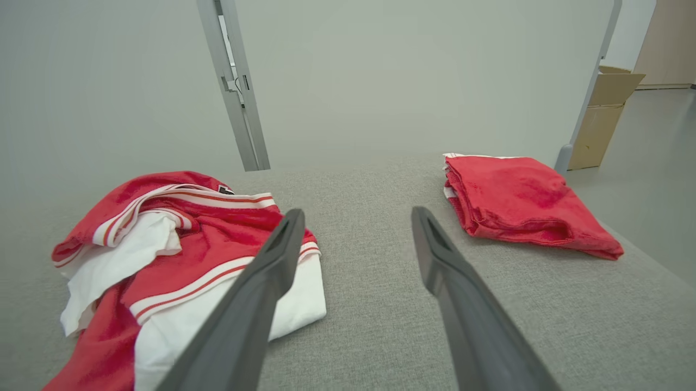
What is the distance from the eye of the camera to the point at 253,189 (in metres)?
0.403

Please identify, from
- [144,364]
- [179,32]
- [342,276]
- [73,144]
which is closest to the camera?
[144,364]

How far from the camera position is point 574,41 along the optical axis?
2.292ft

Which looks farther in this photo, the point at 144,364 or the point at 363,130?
the point at 363,130

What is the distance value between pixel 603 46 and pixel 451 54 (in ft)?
1.504

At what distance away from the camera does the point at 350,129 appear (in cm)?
76.7

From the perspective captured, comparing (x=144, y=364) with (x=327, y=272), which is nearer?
(x=144, y=364)

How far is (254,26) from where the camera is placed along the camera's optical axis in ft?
2.033

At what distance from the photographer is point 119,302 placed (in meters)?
0.203

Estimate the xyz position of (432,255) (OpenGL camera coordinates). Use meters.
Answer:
(0.027, -0.019, -0.082)

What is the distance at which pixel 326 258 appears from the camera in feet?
0.893

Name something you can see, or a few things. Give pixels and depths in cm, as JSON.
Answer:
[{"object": "cardboard box", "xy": [603, 116], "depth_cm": 111.5}]

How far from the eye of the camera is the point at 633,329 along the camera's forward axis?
201 mm

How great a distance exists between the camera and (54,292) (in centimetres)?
24.8

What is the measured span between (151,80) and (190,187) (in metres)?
0.565

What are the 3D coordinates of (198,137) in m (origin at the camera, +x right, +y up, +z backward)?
(-0.406, 0.160, -0.735)

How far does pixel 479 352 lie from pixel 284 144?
0.763 m

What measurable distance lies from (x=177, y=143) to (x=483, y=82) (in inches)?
34.22
